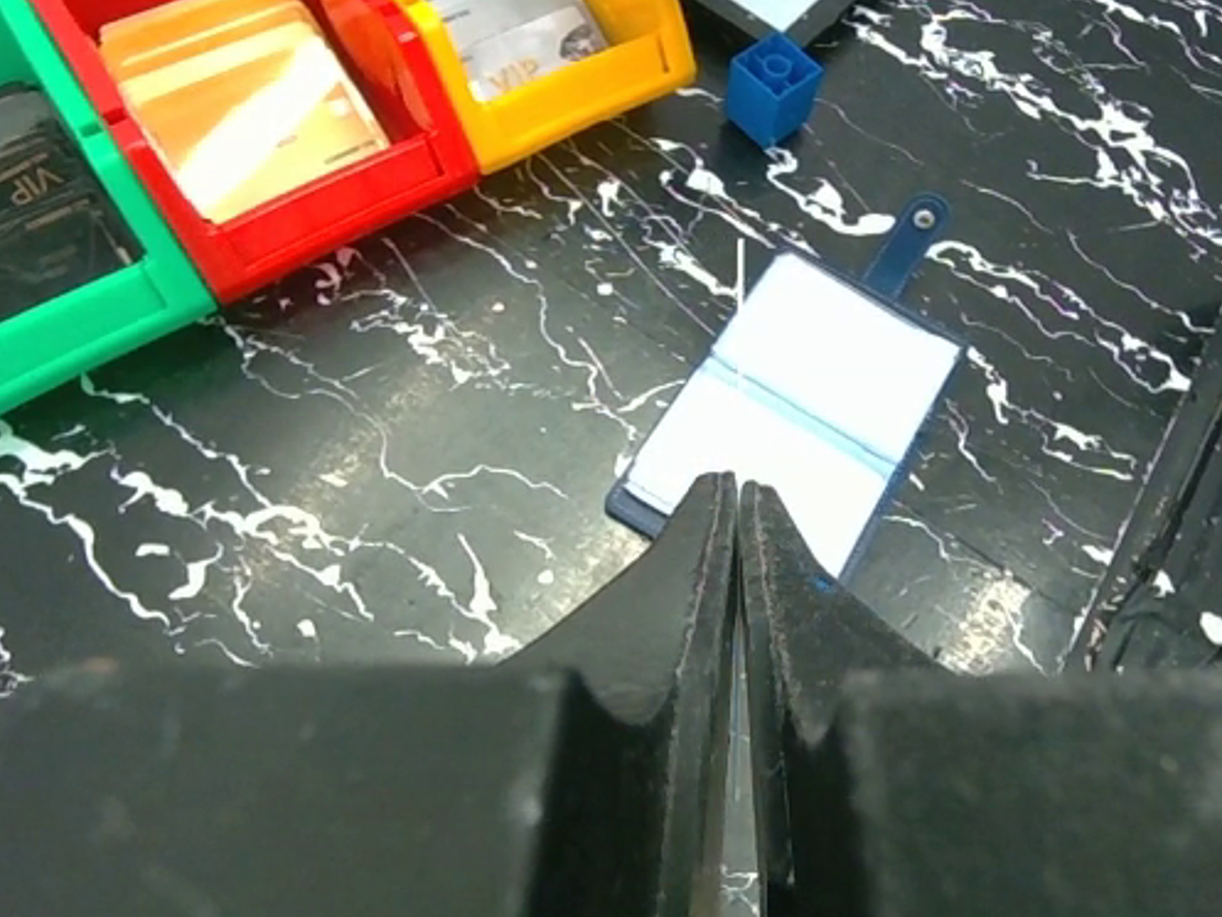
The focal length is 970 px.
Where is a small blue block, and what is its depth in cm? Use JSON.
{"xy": [775, 82], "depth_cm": 46.6}
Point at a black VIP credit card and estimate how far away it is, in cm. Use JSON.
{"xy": [55, 234], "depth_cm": 39.8}
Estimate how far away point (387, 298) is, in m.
0.428
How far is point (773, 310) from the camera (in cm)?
44.1
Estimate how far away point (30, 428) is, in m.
0.380
